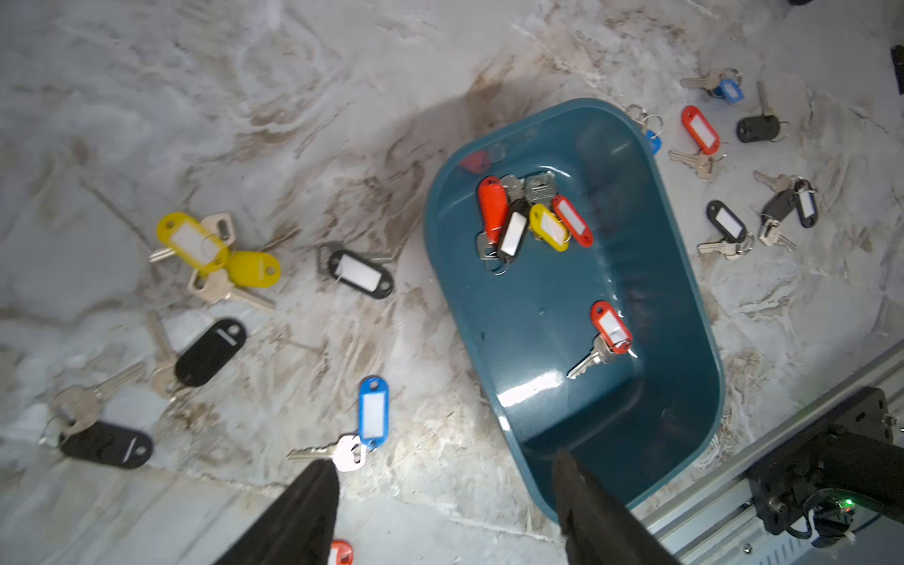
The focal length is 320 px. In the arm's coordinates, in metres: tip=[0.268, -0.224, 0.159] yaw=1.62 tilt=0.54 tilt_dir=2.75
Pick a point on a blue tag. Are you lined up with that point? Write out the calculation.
Blue tag: at (375, 389)
Spot straight below the gripper: (399, 369)
Offset right in the picture ≈ -0.018 m
Offset up in the picture ≈ -0.013 m
Picture right, in the arm's axes = (cos(yaw), sin(yaw)) = (cos(1.62), sin(1.62)) = (-0.049, 0.999)
Picture up, in the arm's axes = (-sin(yaw), cos(yaw)) = (-0.999, -0.049)
Move = offset right * picture right + offset up * picture up = -0.018 * (-0.049, 0.999) + (-0.013) * (-0.999, -0.049) = (0.014, -0.017) m
New position = tip + move = (0.268, -0.224) + (0.014, -0.017) = (0.282, -0.241) m
Distance to move = sqrt(0.014^2 + (-0.017)^2) = 0.022 m
Lined up (within 0.02 m)? 0.022 >= 0.02, so no
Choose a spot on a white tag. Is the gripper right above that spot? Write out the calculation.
White tag: at (566, 210)
Spot straight below the gripper: (399, 369)
Offset right in the picture ≈ 0.134 m
Offset up in the picture ≈ 0.115 m
Picture right, in the arm's axes = (cos(yaw), sin(yaw)) = (cos(1.62), sin(1.62)) = (-0.049, 0.999)
Picture up, in the arm's axes = (-sin(yaw), cos(yaw)) = (-0.999, -0.049)
Move = offset right * picture right + offset up * picture up = 0.134 * (-0.049, 0.999) + 0.115 * (-0.999, -0.049) = (-0.121, 0.128) m
New position = tip + move = (0.268, -0.224) + (-0.121, 0.128) = (0.147, -0.096) m
Distance to move = sqrt((-0.121)^2 + 0.128^2) = 0.176 m
Lined up (within 0.02 m)? 0.176 >= 0.02, so no
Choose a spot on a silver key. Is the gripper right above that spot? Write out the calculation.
Silver key: at (346, 452)
Spot straight below the gripper: (399, 369)
Offset right in the picture ≈ -0.038 m
Offset up in the picture ≈ -0.054 m
Picture right, in the arm's axes = (cos(yaw), sin(yaw)) = (cos(1.62), sin(1.62)) = (-0.049, 0.999)
Picture up, in the arm's axes = (-sin(yaw), cos(yaw)) = (-0.999, -0.049)
Move = offset right * picture right + offset up * picture up = -0.038 * (-0.049, 0.999) + (-0.054) * (-0.999, -0.049) = (0.056, -0.035) m
New position = tip + move = (0.268, -0.224) + (0.056, -0.035) = (0.324, -0.259) m
Distance to move = sqrt(0.056^2 + (-0.035)^2) = 0.066 m
Lined up (within 0.02 m)? 0.066 >= 0.02, so no
